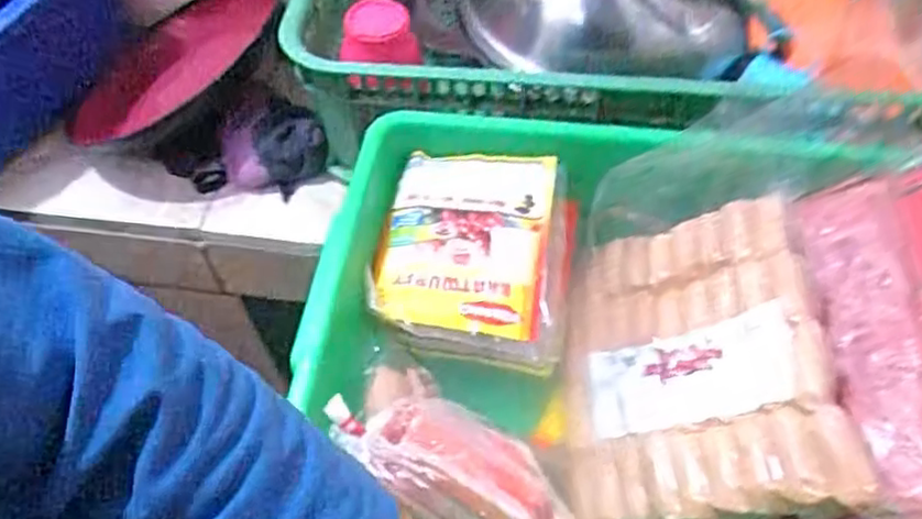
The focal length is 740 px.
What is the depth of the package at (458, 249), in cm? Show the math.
Endpoints: (471, 153), (471, 360)
Real size ≈ 14.0 cm
Size in pixels = 360 − 153 = 207 px
Distance = focal length × real size / size in pixels = 740 × 14.0 / 207 = 50.0 cm
